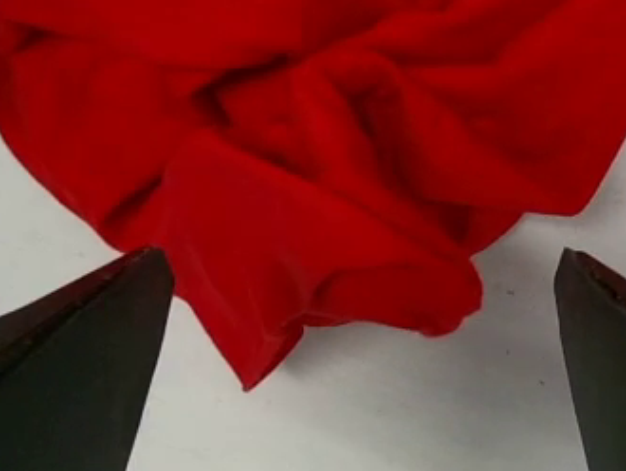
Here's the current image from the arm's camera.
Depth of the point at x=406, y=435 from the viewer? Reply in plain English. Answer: Estimated at 29.3 cm.
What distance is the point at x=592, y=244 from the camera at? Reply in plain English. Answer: Close to 25.1 cm.
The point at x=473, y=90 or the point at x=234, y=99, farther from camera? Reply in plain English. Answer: It would be the point at x=234, y=99.
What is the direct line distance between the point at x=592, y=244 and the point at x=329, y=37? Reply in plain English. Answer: Best guess: 11.7 cm.
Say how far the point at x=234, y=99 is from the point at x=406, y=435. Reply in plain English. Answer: They're about 14.5 cm apart.
